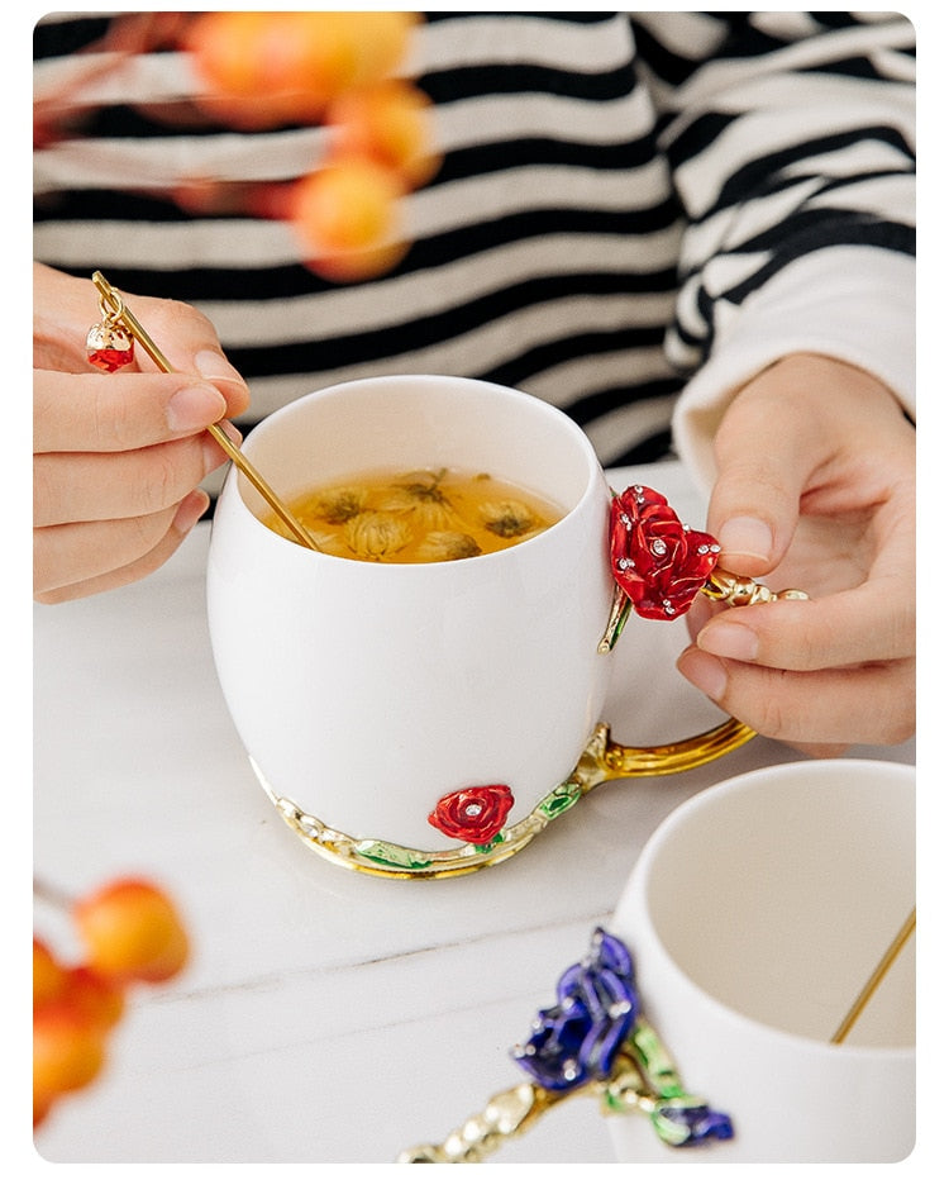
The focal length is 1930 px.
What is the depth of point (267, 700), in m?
0.394
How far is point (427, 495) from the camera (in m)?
0.440
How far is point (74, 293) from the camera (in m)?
0.481
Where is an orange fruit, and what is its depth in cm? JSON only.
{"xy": [132, 932], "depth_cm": 41.1}
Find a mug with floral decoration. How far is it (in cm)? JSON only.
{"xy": [446, 638], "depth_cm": 37.6}
